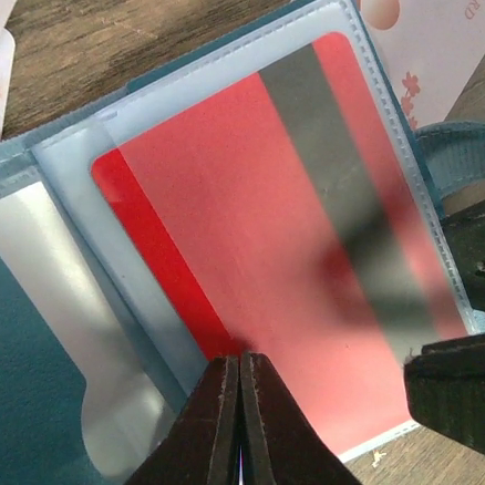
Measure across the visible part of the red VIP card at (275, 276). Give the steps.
True size ≈ 5.4 cm
Edge pixels: (187, 324), (414, 202)
Apparent size = √((414 - 187)² + (324 - 202)²) = 258 px
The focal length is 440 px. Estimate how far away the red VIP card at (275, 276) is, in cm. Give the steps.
Distance = focal length · true size / apparent size = 440 · 5.4 / 258 = 9.2 cm
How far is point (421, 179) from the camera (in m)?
0.091
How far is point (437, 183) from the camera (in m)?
0.114
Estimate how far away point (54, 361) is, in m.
0.083
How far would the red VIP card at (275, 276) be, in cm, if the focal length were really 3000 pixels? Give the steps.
Distance = focal length · true size / apparent size = 3000 · 5.4 / 258 = 62.8 cm
